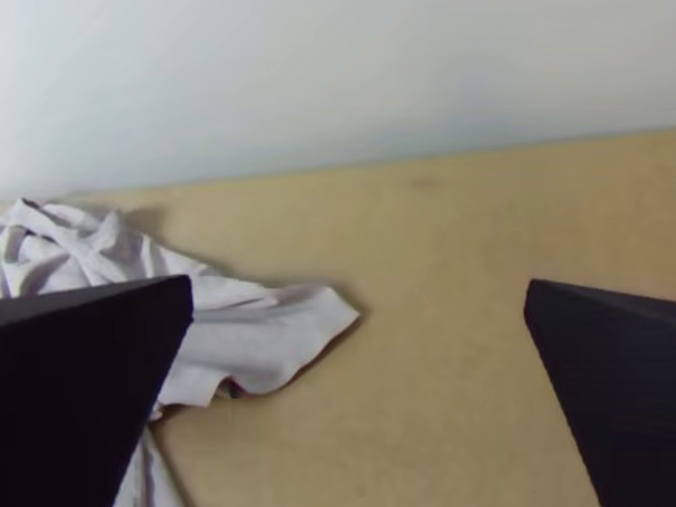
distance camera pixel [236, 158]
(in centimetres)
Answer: Approx. 60.8 centimetres
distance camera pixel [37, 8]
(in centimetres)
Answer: Approx. 47.7 centimetres
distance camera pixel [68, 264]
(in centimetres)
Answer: Approx. 51.4 centimetres
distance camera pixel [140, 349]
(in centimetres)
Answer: Approx. 8.7 centimetres
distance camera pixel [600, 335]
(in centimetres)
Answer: Approx. 8.1 centimetres
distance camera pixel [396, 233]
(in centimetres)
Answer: Approx. 47.7 centimetres
